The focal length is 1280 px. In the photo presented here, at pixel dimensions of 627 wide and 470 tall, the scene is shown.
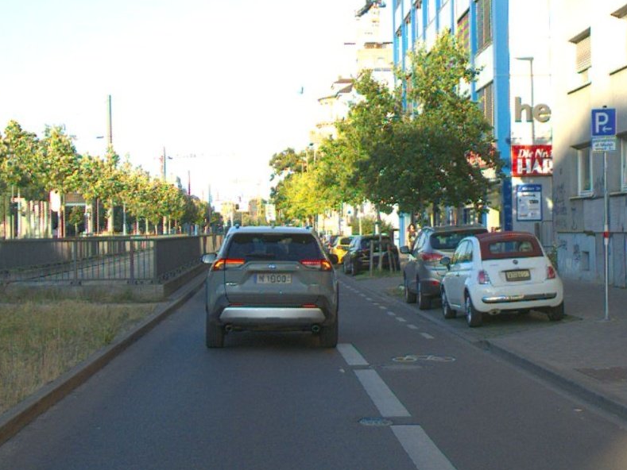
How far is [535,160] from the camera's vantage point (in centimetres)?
4390

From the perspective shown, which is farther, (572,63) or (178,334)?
(572,63)

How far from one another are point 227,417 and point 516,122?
34.4m

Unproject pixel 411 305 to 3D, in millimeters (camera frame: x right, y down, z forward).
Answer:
(2120, 1455, 27753)

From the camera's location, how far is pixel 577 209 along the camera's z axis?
3389 cm

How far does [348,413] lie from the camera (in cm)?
1113

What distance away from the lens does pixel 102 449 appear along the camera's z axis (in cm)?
937

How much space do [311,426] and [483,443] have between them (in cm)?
159

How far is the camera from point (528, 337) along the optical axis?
17481 millimetres

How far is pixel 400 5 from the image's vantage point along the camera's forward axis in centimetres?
7476

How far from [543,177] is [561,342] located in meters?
28.1

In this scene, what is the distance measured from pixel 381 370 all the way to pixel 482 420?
415 centimetres

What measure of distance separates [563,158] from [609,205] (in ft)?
16.0

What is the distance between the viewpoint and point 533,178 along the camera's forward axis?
4409 centimetres

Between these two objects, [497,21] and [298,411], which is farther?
[497,21]

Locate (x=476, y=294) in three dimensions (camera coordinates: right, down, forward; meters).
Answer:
(2.71, 0.95, 21.23)

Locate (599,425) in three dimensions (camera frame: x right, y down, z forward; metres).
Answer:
(2.31, 1.47, 10.27)

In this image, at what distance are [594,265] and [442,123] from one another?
5.24 m

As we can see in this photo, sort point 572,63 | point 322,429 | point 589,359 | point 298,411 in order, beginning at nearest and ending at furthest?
point 322,429
point 298,411
point 589,359
point 572,63

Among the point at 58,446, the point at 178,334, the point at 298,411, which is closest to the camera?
the point at 58,446

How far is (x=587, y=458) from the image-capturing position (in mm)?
8761

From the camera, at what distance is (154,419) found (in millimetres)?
10856

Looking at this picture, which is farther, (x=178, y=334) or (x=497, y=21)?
(x=497, y=21)
